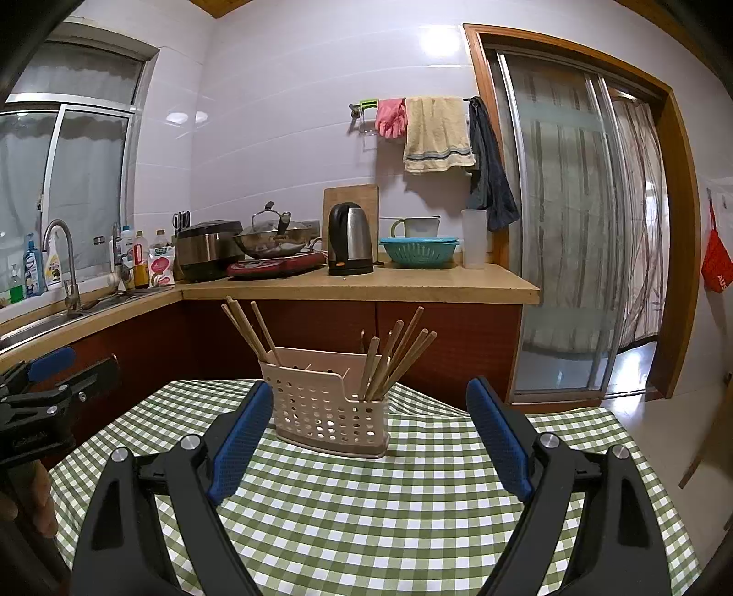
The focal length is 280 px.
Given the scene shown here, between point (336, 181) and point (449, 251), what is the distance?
0.638 meters

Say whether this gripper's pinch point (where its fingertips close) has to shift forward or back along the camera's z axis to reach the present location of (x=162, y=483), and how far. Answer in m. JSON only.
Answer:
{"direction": "back", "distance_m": 0.073}

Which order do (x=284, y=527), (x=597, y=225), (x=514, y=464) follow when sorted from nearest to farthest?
(x=514, y=464) → (x=284, y=527) → (x=597, y=225)

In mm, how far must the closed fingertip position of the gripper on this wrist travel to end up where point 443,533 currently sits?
259

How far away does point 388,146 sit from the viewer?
3.650ft

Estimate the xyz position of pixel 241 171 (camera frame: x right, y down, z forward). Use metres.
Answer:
(-0.700, -0.755, 1.301)

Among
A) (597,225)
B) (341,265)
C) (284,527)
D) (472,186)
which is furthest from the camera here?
(597,225)

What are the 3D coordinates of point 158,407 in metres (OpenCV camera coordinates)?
(-0.465, 0.217, 0.467)

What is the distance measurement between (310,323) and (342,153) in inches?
33.91

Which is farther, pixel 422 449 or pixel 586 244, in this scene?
pixel 586 244

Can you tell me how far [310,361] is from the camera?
423 millimetres

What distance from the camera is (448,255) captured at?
0.960m

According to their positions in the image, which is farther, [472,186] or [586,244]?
[586,244]

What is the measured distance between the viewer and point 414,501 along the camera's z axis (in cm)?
29.2

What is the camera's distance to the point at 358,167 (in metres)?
1.169

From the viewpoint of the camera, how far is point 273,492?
1.003ft

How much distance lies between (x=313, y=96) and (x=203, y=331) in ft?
4.025

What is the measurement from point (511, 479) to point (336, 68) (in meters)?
1.629

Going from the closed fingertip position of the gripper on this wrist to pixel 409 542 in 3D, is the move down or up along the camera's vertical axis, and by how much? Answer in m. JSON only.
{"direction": "down", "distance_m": 0.223}

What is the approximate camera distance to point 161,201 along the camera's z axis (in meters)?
1.208

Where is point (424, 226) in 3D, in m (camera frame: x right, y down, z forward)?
(0.205, -0.302, 0.988)

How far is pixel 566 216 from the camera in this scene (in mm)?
1195

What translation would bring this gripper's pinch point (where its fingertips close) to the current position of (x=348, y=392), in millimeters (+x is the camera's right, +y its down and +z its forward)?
(-31, 90, 287)

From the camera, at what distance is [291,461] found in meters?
0.368

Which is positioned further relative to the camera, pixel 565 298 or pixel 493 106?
pixel 565 298

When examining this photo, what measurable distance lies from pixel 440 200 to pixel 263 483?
1167 mm

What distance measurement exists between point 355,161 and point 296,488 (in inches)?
49.18
